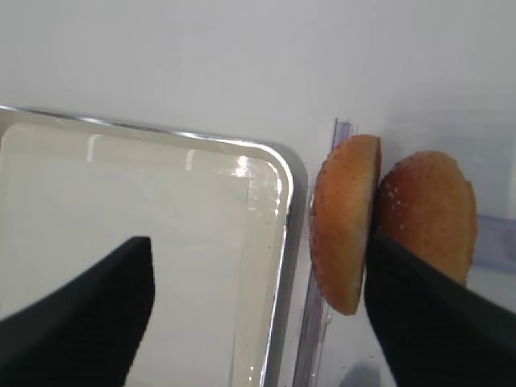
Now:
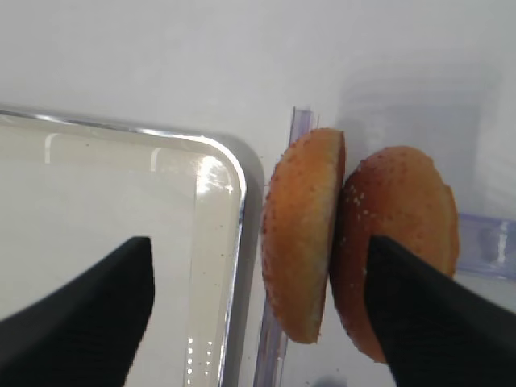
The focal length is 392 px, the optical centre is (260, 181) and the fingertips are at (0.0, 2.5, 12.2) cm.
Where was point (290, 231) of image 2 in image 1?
[336, 212]
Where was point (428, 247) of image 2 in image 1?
[451, 229]
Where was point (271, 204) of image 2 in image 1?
[319, 192]
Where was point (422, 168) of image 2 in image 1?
[447, 167]
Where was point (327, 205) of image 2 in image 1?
[367, 191]
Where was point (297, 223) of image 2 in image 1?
[342, 205]
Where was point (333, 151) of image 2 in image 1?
[371, 151]
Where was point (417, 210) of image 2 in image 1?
[441, 199]
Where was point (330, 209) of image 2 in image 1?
[370, 194]
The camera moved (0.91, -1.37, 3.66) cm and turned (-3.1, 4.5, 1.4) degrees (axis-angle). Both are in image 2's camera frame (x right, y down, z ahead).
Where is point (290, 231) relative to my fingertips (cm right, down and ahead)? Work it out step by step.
Same point in image 1: (336, 212)
Lens distortion: small
Corrected for the turn = (336, 212) rotated by (3.1, -4.5, -1.4) degrees = (305, 189)
Disparity in y = 189 − 231 = -42 px
Pixels from centre = 189 − 181 = 8 px
Depth = (focal length × move down − pixels from centre × move ahead) ÷ disparity = (392 × (-1.37) − 8 × 3.66) ÷ (-42) = (-537.04 − 29.28) ÷ (-42) = -566.32 ÷ (-42) = 13.5 cm
Right of the camera = (x − centre x) × depth ÷ focal length = (290 − 260) × 13.5 ÷ 392 = 1.0 cm
Down from the camera = (y − centre y) × depth ÷ focal length = (231 − 181) × 13.5 ÷ 392 = 1.7 cm
Offset = (right, down, depth) − fingertips = (1.0, 1.7, 13.5) − (0.0, 2.5, 12.2) = (1.0, -0.8, 1.3) cm
Is that point where the fingertips would close? maybe
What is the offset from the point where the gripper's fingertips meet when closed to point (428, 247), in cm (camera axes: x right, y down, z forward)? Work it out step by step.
Same point in image 1: (451, 229)
Lens distortion: small
Corrected for the turn = (451, 229) rotated by (3.1, -4.5, -1.4) degrees = (414, 202)
Disparity in y = 202 − 247 = -45 px
Pixels from centre = 202 − 181 = 21 px
Depth = (focal length × move down − pixels from centre × move ahead) ÷ disparity = (392 × (-1.37) − 21 × 3.66) ÷ (-45) = (-537.04 − 76.86) ÷ (-45) = -613.9 ÷ (-45) = 13.6 cm
Right of the camera = (x − centre x) × depth ÷ focal length = (428 − 260) × 13.6 ÷ 392 = 5.8 cm
Down from the camera = (y − centre y) × depth ÷ focal length = (247 − 181) × 13.6 ÷ 392 = 2.3 cm
Offset = (right, down, depth) − fingertips = (5.8, 2.3, 13.6) − (0.0, 2.5, 12.2) = (5.8, -0.2, 1.4) cm
Is that point where the fingertips would close? no
